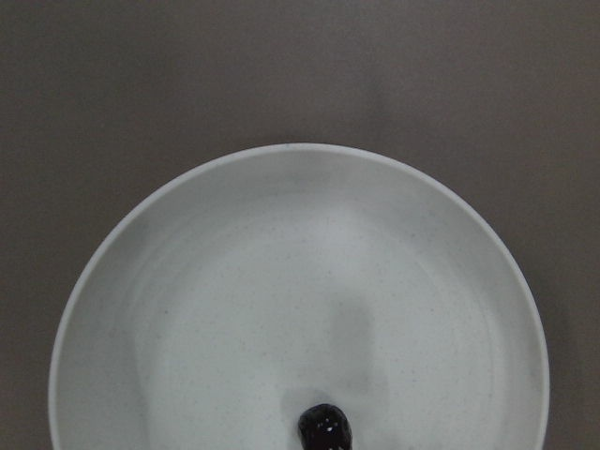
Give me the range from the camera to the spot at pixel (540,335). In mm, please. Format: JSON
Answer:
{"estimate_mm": 171}
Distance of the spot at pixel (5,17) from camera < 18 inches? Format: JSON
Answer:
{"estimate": true}
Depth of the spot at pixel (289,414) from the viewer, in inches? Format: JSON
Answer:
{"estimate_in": 7.4}
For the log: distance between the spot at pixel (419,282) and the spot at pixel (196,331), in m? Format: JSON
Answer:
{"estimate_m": 0.100}
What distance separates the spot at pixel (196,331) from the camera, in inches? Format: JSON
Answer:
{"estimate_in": 7.3}
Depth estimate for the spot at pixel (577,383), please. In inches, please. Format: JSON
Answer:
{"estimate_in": 8.1}
